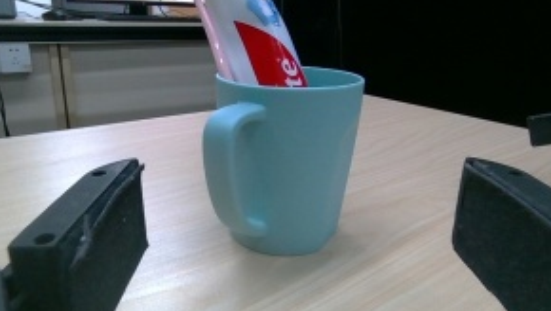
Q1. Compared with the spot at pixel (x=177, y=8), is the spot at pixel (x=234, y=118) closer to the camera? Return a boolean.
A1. True

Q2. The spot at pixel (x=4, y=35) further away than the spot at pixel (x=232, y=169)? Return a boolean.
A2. True

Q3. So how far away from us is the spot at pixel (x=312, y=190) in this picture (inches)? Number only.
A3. 8.9

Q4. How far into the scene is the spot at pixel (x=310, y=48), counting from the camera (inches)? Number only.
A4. 57.2

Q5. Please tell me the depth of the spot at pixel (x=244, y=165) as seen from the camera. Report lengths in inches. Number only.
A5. 8.6

